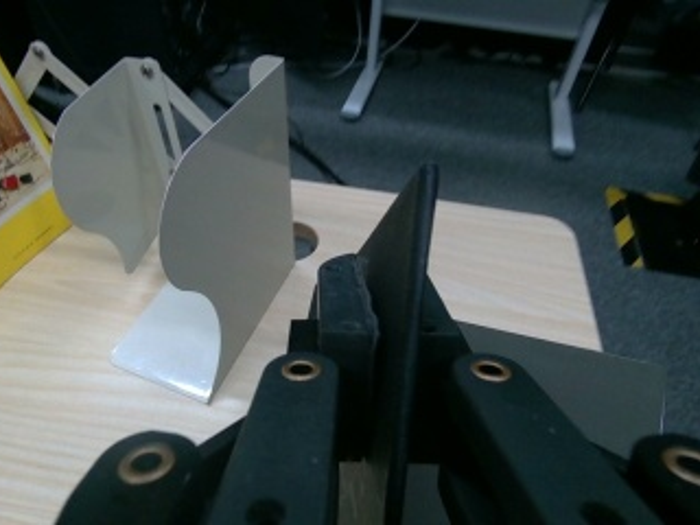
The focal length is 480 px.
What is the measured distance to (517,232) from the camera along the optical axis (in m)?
0.435

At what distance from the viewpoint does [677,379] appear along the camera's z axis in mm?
1045

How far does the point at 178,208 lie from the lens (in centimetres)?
20.4

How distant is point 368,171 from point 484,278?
115.6cm

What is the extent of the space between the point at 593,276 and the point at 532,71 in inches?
47.13

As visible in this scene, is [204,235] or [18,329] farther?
[18,329]

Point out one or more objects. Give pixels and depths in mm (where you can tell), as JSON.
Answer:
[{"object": "bookend", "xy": [213, 252], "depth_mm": 245}, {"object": "thin black cover", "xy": [410, 285]}]

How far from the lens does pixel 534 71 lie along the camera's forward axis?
81.44 inches

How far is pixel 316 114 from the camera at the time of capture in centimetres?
172.8

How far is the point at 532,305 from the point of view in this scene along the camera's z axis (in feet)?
1.240

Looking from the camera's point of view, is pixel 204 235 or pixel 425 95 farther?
pixel 425 95

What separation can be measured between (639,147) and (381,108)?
2.986ft

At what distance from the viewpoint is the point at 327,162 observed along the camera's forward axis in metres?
1.528

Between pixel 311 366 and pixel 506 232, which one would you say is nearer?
pixel 311 366

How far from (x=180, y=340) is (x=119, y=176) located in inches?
4.79

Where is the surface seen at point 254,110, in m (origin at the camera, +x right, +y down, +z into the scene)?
(-0.051, -0.080, 0.249)

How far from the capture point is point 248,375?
1.050 feet

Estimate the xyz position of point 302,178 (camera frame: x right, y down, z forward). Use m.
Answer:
(-0.147, -0.260, 1.465)
